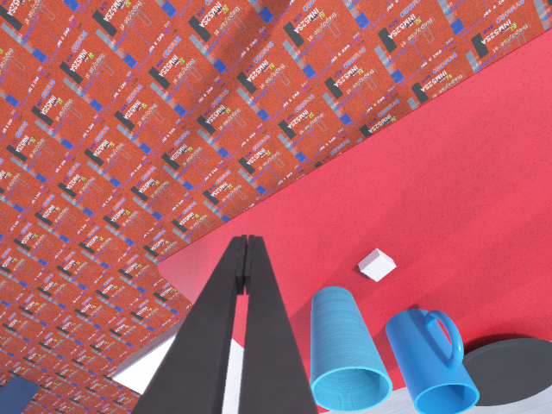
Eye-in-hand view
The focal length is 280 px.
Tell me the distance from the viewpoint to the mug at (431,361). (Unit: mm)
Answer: 299 millimeters.
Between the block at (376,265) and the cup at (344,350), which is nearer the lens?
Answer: The cup.
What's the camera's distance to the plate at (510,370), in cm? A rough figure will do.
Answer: 41 centimeters.
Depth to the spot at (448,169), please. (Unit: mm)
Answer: 267 millimeters.
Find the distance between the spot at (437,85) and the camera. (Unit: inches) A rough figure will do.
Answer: 42 inches.
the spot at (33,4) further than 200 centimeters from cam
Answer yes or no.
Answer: No.
